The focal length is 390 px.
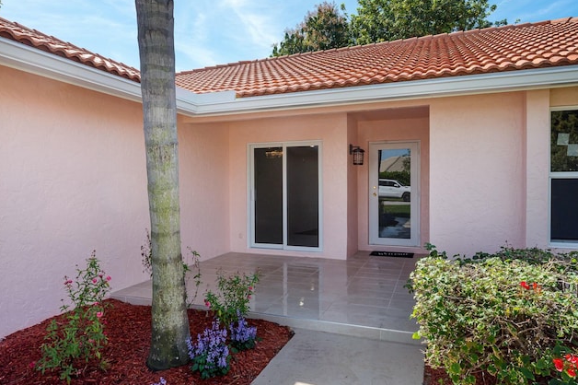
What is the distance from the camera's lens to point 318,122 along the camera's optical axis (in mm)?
9314

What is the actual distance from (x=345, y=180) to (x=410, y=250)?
2.58m

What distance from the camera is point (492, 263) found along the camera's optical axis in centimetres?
403

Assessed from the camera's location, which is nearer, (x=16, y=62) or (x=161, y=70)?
(x=161, y=70)

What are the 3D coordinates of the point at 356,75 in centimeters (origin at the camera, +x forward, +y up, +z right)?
(699, 211, 123)

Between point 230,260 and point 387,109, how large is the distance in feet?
16.5

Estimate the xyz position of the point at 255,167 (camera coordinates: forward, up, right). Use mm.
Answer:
(10112, 665, -883)

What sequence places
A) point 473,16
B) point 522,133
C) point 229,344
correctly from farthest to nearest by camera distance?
point 473,16, point 522,133, point 229,344

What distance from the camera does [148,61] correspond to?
3515 mm

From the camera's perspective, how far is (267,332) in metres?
4.94

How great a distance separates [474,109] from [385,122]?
379cm

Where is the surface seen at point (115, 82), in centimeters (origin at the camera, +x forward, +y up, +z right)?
(573, 164, -259)

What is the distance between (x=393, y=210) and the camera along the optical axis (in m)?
9.99

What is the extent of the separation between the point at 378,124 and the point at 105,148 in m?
6.56

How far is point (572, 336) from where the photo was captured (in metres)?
3.12

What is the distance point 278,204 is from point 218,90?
326 centimetres

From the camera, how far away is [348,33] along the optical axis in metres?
24.4

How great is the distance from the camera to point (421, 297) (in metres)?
3.55

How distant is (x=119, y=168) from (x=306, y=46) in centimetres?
1919

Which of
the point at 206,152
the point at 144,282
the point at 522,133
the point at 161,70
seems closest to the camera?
the point at 161,70

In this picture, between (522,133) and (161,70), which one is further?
(522,133)

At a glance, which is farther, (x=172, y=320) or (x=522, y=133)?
(x=522, y=133)

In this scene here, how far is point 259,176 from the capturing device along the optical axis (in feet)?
33.1
